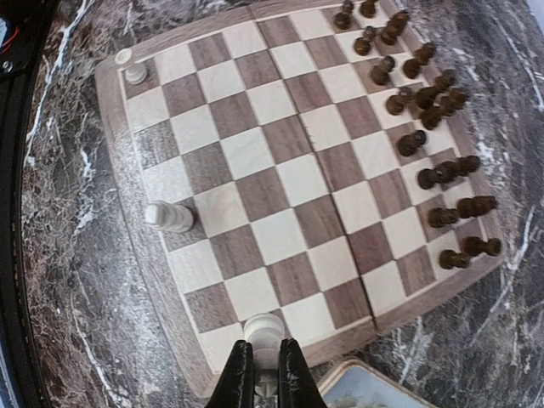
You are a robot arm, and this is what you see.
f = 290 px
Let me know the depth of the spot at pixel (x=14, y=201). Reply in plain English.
Seen from the camera, the spot at pixel (x=14, y=201) lies at a depth of 21.5 cm.
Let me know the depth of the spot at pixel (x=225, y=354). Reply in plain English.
Seen from the camera, the spot at pixel (x=225, y=354) lies at a depth of 18.5 cm.
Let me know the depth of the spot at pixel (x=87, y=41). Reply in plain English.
Seen from the camera, the spot at pixel (x=87, y=41) lies at a depth of 23.3 cm.
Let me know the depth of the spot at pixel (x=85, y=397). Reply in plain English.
Seen from the camera, the spot at pixel (x=85, y=397) lies at a depth of 19.8 cm.
